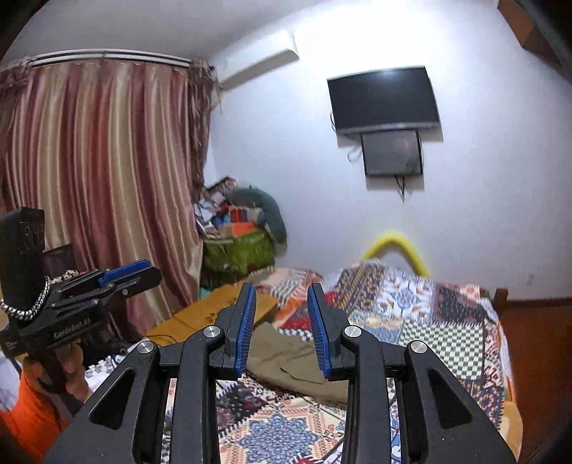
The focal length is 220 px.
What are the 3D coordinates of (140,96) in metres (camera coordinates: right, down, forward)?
(-1.224, -1.252, 1.372)

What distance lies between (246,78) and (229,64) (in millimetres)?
230

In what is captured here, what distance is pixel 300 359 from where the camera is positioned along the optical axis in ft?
1.538

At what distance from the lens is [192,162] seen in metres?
1.953

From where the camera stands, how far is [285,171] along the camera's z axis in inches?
68.87

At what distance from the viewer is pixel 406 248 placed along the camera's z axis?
135.4cm

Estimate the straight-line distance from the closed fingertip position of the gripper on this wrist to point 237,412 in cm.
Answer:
41.8

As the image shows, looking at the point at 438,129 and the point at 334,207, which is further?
the point at 334,207

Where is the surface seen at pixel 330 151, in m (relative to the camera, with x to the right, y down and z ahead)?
(0.375, -0.634, 1.503)

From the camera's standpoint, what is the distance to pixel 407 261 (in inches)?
54.00

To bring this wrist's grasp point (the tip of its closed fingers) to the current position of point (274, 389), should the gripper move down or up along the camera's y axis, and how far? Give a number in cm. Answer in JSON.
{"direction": "down", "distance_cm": 30.8}

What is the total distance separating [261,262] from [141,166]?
1.288 m

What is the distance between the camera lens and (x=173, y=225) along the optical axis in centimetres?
166.7

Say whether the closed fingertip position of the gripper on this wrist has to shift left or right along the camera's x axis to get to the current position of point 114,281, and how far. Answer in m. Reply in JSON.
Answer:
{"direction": "left", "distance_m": 0.154}

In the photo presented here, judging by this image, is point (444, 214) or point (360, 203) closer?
point (444, 214)

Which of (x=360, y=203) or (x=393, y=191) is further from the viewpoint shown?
(x=360, y=203)

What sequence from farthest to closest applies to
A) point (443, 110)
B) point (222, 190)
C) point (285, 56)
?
1. point (222, 190)
2. point (285, 56)
3. point (443, 110)

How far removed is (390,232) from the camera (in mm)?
1414

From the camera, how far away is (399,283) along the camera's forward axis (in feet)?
2.339

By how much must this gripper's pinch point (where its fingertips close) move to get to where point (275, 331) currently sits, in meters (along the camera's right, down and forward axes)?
(-0.010, 0.231, 0.458)

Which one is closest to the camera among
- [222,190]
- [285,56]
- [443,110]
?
[443,110]

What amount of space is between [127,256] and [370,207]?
1.784 metres

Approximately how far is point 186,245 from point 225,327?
71.66 inches

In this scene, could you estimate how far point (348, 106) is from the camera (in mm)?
1265

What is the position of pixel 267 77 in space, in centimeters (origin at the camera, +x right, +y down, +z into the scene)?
(-9.7, -142.3, 158.3)

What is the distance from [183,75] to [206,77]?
269 millimetres

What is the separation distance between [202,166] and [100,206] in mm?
1117
